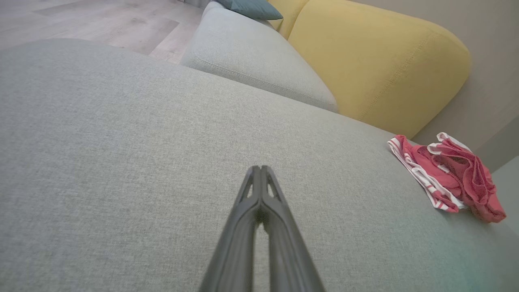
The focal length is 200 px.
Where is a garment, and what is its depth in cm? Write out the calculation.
Position in the image: (451, 173)
Edges: (426, 194), (477, 156)
Size in pixels = sqrt((477 - 426)^2 + (194 - 156)^2) = 64 px
Physical size: about 10.7 cm
Distance = focal length * physical size / size in pixels = 200 * 10.7 / 64 = 33.4 cm
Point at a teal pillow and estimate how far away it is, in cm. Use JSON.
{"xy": [256, 11], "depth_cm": 146.6}
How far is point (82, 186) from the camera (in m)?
0.154
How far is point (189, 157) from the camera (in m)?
0.212
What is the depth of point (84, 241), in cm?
13.2
